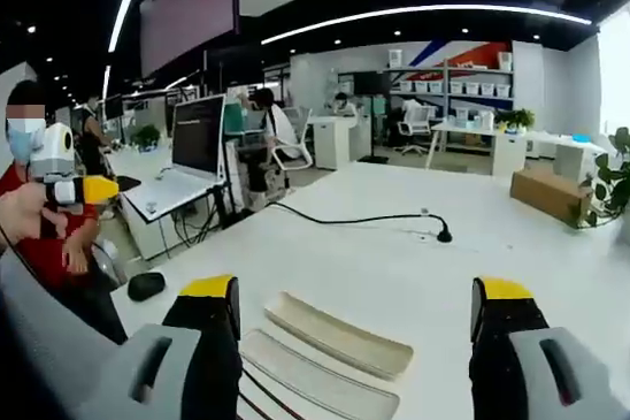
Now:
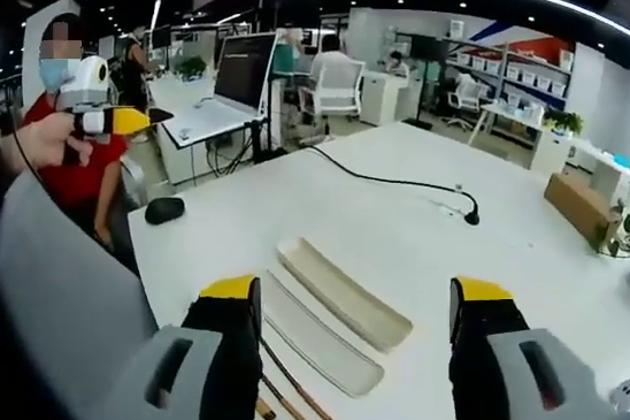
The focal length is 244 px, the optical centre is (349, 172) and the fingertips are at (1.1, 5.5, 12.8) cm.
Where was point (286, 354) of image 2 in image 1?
[298, 404]
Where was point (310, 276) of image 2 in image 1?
[302, 327]
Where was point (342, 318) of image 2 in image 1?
[342, 359]
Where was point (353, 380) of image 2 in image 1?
[371, 412]
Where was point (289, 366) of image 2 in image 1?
[305, 414]
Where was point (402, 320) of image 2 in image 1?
[402, 347]
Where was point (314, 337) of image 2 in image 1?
[321, 383]
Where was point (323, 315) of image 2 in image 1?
[324, 361]
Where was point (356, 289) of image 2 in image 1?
[350, 329]
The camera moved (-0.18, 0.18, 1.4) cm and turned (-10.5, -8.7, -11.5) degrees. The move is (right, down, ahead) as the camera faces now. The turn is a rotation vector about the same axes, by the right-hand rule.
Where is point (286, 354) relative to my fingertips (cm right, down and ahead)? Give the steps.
Same point in image 1: (298, 404)
Lens distortion: too large to triangulate
Estimated depth ~ 22.9 cm
Right of the camera ~ -7.8 cm
Down from the camera ~ 22.2 cm
From the fingertips = (right, down, depth) - fingertips = (-7.8, 22.2, 22.9) - (1.1, 5.5, 12.8) = (-8.9, 16.7, 10.1) cm
Between the fingers? no
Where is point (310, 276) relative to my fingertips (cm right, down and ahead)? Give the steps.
Same point in image 1: (302, 327)
Lens distortion: too large to triangulate
Estimated depth ~ 34.2 cm
Right of the camera ~ -5.9 cm
Down from the camera ~ 15.8 cm
From the fingertips = (right, down, depth) - fingertips = (-5.9, 15.8, 34.2) - (1.1, 5.5, 12.8) = (-7.0, 10.3, 21.4) cm
Between the fingers? no
